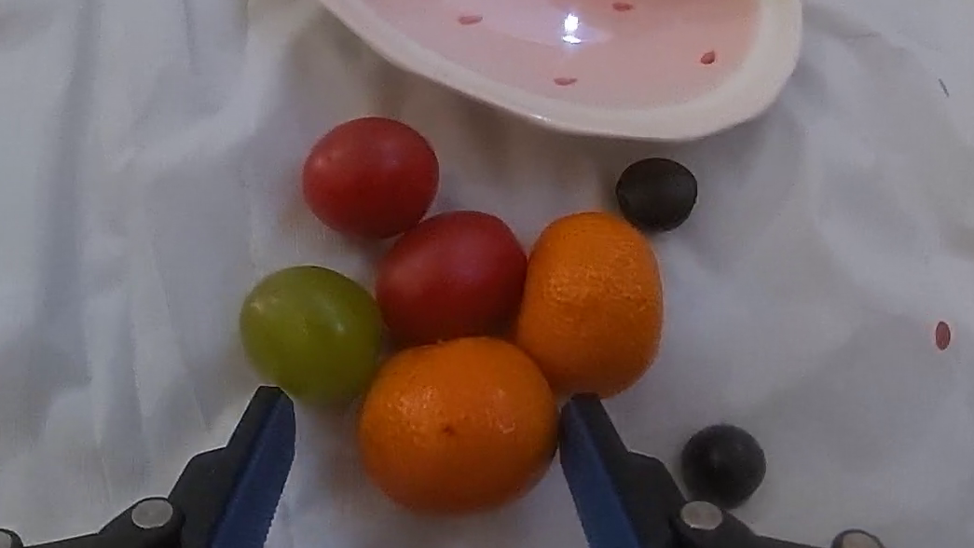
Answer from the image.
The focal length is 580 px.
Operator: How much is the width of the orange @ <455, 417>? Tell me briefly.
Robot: Approximately 4.2 cm.
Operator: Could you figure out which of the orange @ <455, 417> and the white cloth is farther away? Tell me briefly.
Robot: The white cloth, by depth.
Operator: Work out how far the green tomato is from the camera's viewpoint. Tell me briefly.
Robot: About 11.9 cm.
